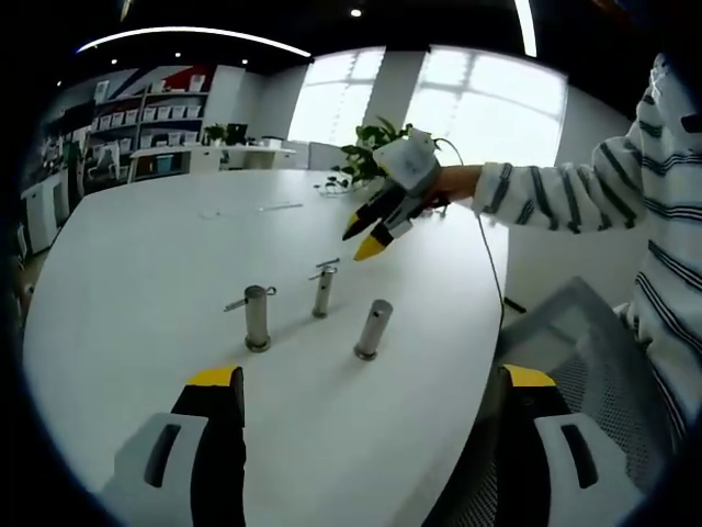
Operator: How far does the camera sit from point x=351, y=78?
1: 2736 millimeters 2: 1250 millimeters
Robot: 1
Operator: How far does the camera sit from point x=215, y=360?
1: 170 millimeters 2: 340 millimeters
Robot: 1
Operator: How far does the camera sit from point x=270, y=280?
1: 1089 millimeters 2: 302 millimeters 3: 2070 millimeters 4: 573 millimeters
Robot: 2
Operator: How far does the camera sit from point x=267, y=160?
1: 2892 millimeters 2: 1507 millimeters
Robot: 1
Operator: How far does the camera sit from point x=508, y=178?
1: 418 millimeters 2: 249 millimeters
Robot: 2
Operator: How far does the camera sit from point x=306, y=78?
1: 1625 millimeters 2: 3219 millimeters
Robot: 2
